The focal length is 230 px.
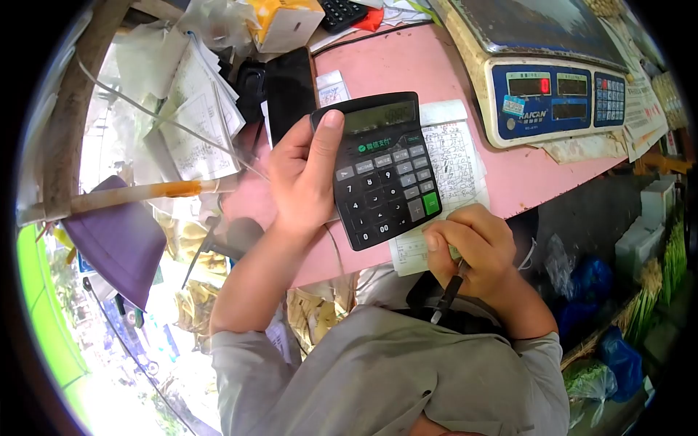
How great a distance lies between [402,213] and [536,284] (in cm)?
94.7

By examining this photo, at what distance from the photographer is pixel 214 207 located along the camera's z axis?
342 millimetres

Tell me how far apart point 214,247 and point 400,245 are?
263 millimetres

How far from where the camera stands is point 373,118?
213 millimetres

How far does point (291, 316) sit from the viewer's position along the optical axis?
0.801 metres

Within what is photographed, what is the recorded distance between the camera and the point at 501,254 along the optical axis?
0.181m

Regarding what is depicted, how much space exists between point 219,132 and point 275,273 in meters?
0.196

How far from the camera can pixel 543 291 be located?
0.738m

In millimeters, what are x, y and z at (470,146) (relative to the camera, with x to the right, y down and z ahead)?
(138, -90, 242)

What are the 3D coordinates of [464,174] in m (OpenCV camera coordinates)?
(0.131, -0.055, 0.252)

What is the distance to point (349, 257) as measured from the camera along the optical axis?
0.307 m

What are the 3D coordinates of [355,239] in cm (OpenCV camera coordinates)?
(-0.3, 2.1, 22.9)

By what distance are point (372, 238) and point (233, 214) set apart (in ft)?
0.833

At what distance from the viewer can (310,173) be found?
18.9 centimetres

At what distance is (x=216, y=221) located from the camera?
283 mm

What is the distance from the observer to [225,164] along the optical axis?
252 millimetres
